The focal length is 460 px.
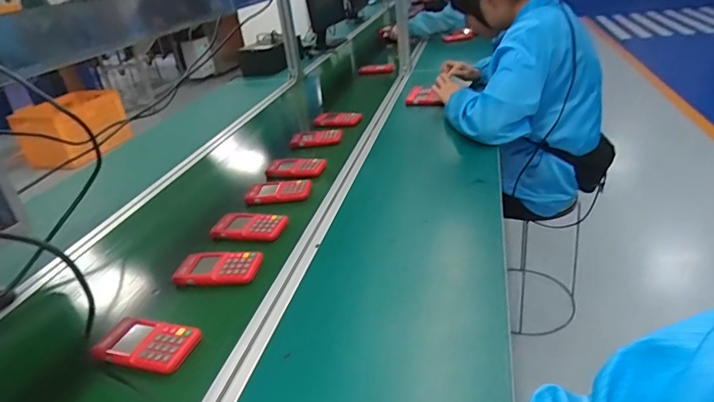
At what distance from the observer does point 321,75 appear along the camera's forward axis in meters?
1.981

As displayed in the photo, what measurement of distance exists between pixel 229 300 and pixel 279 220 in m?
0.213

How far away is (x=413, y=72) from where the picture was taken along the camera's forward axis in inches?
63.10

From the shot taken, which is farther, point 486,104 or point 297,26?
point 297,26

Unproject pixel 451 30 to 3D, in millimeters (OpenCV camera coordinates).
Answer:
(386, -696, 1883)

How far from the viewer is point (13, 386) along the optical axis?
775 mm

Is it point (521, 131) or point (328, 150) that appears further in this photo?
point (328, 150)

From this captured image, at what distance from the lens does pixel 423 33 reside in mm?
1994

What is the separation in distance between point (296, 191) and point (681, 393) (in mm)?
729

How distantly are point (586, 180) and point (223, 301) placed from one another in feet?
3.091

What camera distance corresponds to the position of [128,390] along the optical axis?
86.4 cm

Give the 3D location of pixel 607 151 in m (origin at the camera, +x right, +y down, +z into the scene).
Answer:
(0.649, -0.128, 1.195)

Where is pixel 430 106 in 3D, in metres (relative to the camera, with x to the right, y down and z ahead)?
(0.199, -0.256, 1.256)

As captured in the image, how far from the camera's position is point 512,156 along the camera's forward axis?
3.850 ft

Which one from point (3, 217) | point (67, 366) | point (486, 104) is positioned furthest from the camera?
point (486, 104)

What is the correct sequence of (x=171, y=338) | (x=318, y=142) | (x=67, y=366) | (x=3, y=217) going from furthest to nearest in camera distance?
(x=318, y=142)
(x=67, y=366)
(x=3, y=217)
(x=171, y=338)

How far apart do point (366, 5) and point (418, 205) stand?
1.983 meters

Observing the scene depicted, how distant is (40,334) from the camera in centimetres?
79.2

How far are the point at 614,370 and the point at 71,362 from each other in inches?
34.19

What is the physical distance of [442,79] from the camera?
120.0cm

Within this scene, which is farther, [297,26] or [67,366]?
[297,26]

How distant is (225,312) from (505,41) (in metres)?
0.815

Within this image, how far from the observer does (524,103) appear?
97.4 cm
